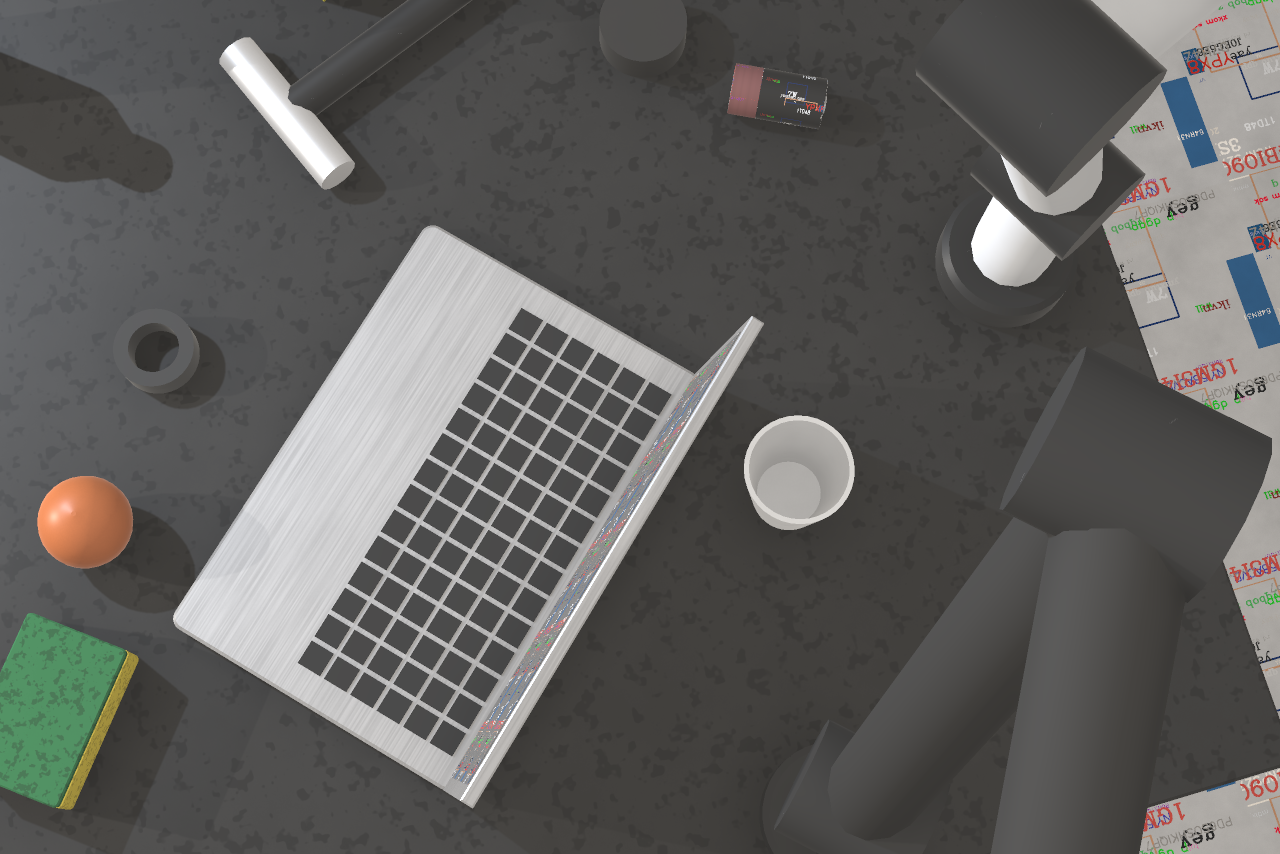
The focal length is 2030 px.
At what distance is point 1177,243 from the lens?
2.243m

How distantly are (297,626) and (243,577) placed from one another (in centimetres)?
4.6

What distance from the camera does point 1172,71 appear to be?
2.289 m

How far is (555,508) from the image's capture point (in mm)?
1263

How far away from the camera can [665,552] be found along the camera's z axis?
4.171 ft

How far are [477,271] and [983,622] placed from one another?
574mm

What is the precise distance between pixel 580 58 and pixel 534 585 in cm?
35.5

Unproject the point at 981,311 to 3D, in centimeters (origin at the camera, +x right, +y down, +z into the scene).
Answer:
(21.6, -7.3, 128.2)

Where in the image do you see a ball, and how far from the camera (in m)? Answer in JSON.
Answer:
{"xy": [85, 522], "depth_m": 1.214}

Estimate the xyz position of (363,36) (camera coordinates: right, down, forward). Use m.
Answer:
(-0.180, -0.254, 1.321)

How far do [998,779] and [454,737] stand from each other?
334 mm

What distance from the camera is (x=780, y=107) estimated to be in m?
1.309

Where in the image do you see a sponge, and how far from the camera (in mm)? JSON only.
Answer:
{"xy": [57, 708], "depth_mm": 1208}

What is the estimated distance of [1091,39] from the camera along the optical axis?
769 millimetres

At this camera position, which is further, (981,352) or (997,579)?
(981,352)

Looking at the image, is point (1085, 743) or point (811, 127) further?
point (811, 127)

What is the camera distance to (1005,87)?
30.49 inches

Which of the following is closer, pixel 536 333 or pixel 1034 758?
pixel 1034 758

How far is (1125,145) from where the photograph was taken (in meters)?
2.268
